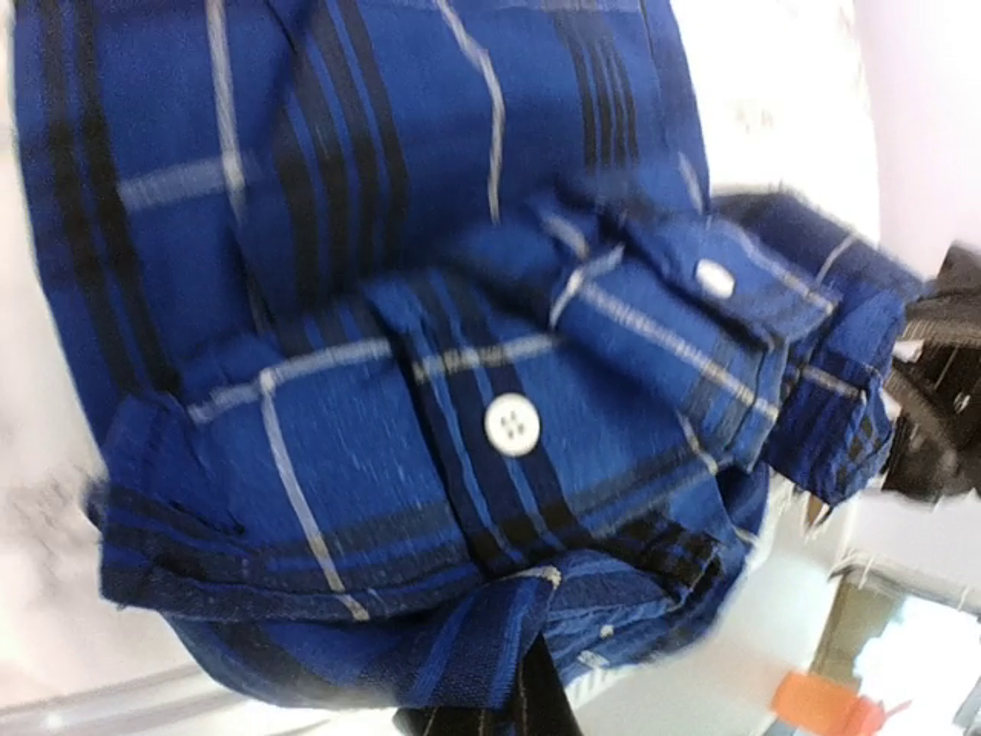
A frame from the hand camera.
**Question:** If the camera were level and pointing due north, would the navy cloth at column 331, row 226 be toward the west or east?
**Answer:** West.

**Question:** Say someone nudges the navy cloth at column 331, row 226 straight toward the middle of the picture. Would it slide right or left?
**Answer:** Right.

